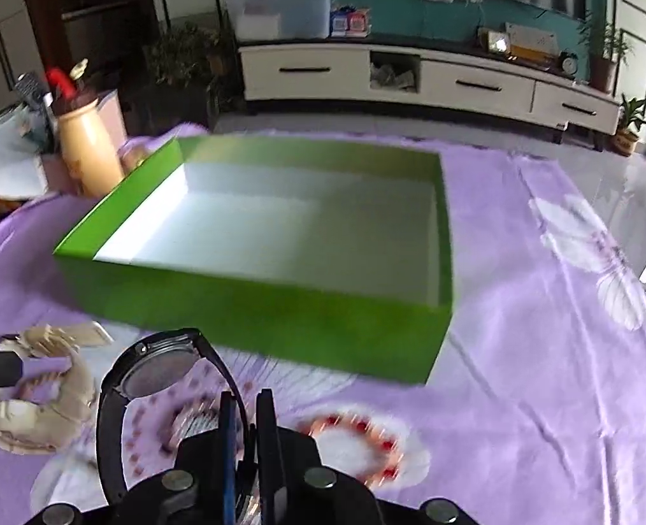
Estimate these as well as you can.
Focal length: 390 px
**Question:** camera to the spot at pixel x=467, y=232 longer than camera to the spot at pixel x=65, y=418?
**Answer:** yes

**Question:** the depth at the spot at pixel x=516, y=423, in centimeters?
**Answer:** 22.1 centimetres

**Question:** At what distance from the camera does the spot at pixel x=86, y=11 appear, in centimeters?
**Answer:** 227.7 centimetres

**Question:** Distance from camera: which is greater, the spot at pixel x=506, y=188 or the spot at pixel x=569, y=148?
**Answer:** the spot at pixel x=569, y=148

